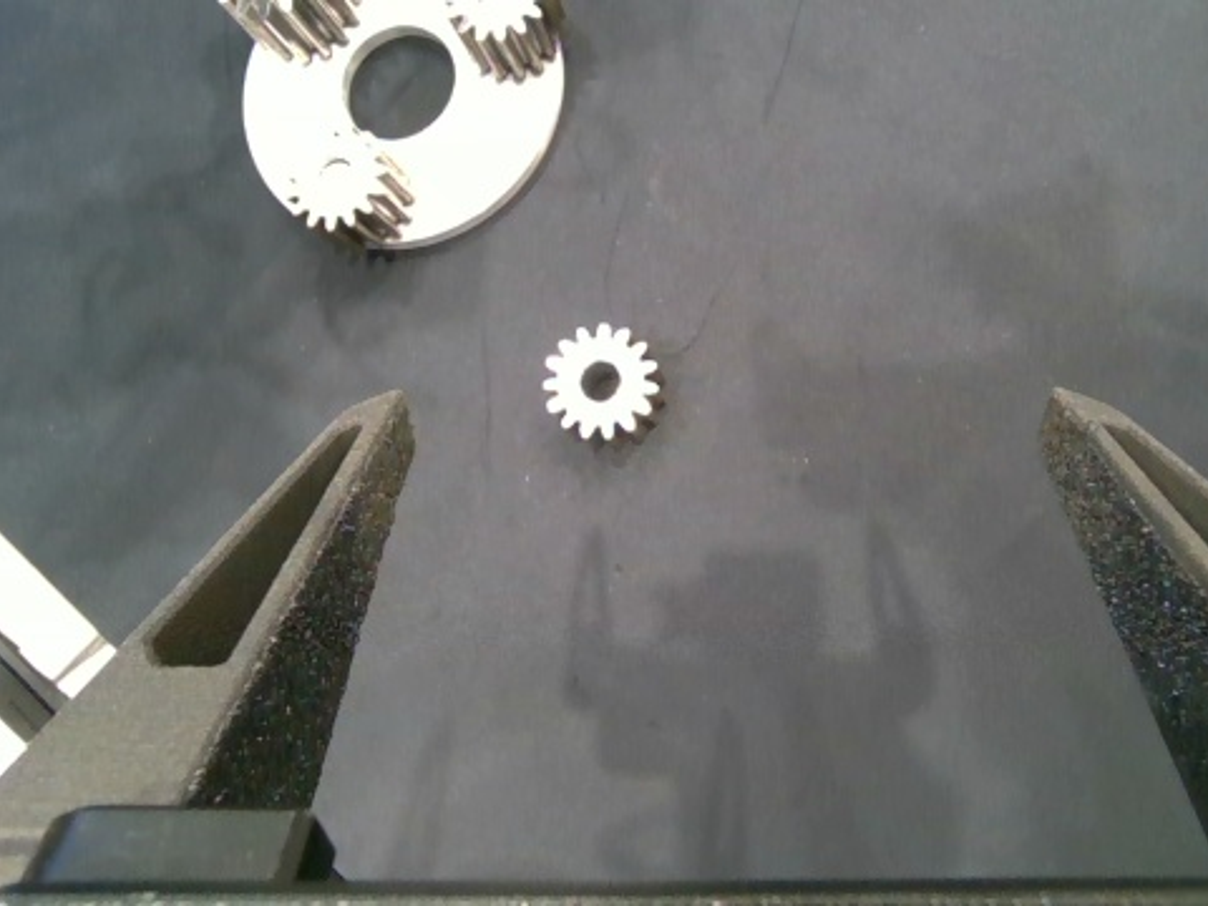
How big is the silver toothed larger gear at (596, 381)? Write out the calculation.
Real size ≈ 4.0 cm
Edges: (544, 381), (655, 381)
Size in pixels = 655 − 544 = 111 px
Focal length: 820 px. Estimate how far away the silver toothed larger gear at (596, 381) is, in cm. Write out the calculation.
Depth = focal length × real size ÷ size in pixels = 820 × 4.0 ÷ 111 = 29.5 cm
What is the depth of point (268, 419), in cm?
33.4
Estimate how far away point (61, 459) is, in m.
0.345
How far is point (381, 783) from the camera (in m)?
0.311
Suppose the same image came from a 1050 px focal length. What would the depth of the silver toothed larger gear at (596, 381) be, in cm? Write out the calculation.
Depth = focal length × real size ÷ size in pixels = 1050 × 4.0 ÷ 111 = 37.8 cm
